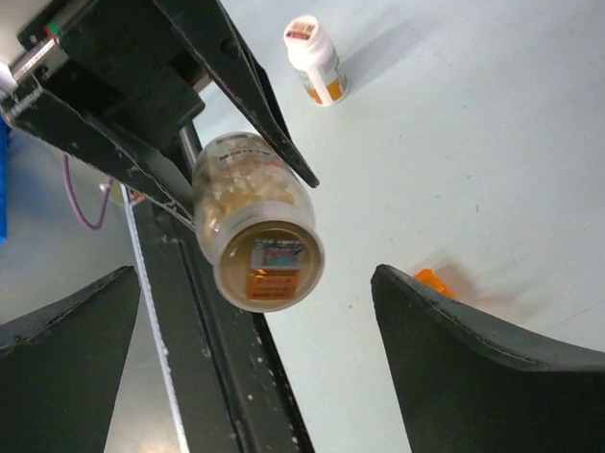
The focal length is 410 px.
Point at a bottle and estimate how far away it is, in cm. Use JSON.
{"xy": [311, 50], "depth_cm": 43.0}
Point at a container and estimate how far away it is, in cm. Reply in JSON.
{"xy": [254, 218], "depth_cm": 13.7}
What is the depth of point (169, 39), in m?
0.19
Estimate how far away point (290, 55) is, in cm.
44.9
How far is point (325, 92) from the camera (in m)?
0.48
